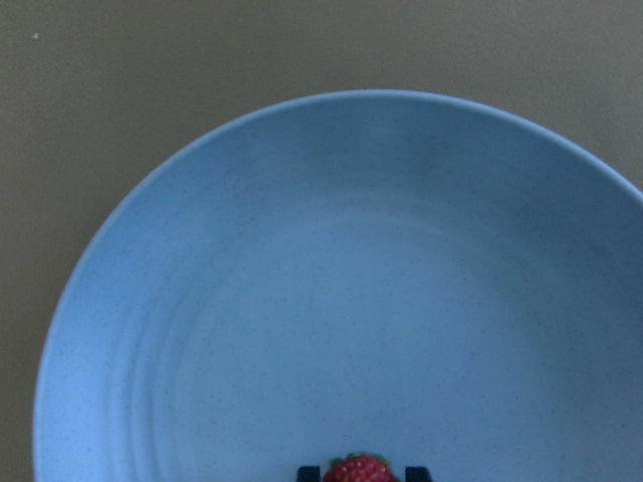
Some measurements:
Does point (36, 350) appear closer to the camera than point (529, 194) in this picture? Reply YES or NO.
NO
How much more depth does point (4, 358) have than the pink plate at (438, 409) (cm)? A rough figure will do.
I can't spot any pink plate.
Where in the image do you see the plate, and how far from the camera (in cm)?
(351, 300), 17 cm
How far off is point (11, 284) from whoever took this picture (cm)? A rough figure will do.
20 cm
